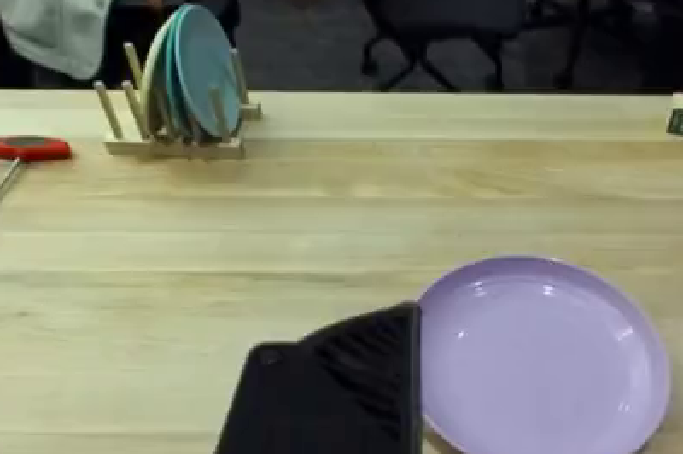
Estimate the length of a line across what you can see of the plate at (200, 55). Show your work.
Real size ≈ 11.7 cm
Opposite edges: (194, 5), (217, 136)
Apparent size = √((217 − 194)² + (136 − 5)²) = 133 px
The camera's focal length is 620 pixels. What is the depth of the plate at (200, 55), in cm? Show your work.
Depth = focal length × real size ÷ apparent size = 620 × 11.7 ÷ 133 = 54.5 cm
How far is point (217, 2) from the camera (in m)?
1.226
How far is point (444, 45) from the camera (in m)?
2.590
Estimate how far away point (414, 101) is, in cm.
66.8
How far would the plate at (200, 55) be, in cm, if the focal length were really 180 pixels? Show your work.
Depth = focal length × real size ÷ apparent size = 180 × 11.7 ÷ 133 = 15.8 cm
